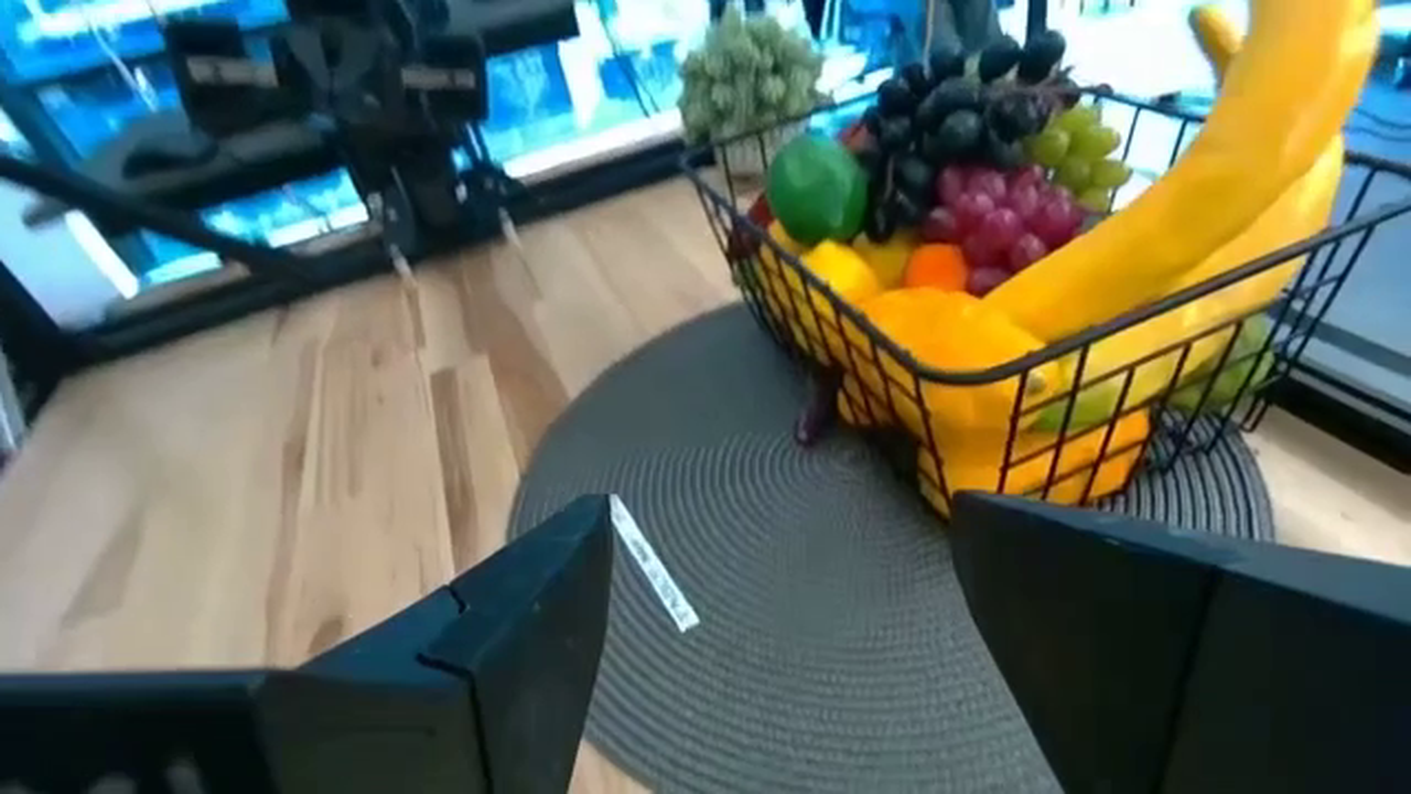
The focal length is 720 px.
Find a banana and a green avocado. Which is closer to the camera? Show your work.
Banana: at (1295, 76), depth ≈ 23.2 cm
Green avocado: at (816, 190), depth ≈ 36.4 cm
Comparison: 23.2 < 36.4
Closer: banana
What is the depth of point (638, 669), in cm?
30.7
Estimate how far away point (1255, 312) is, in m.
0.278
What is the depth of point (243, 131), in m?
0.468
